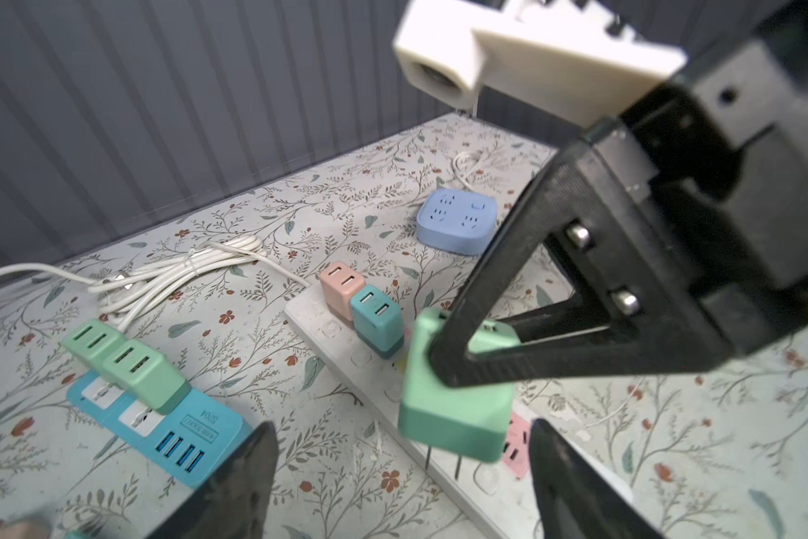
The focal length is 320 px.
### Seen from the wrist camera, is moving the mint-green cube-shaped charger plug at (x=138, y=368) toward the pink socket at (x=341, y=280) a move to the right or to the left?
Right

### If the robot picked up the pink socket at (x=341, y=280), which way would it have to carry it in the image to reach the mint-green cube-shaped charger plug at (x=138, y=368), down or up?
Down

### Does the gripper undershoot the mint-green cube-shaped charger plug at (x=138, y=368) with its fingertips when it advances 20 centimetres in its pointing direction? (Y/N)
N

